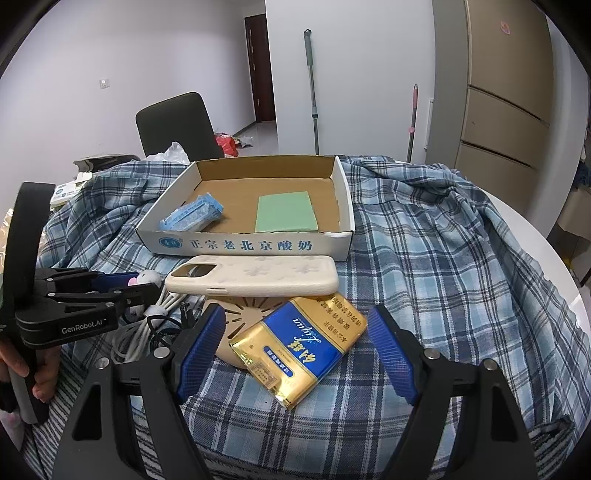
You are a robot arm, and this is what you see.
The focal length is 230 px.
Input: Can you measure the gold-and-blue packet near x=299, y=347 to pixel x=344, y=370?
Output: Roughly 4.5cm.
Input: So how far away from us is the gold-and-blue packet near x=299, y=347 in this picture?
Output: It's about 13.5cm away.
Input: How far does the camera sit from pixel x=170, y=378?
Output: The camera is 6.0cm from pixel x=170, y=378.
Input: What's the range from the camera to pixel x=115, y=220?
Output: I'd estimate 28.8cm.
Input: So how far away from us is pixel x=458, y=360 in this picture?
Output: Around 13.3cm.
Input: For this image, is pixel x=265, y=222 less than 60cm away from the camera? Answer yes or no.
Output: yes
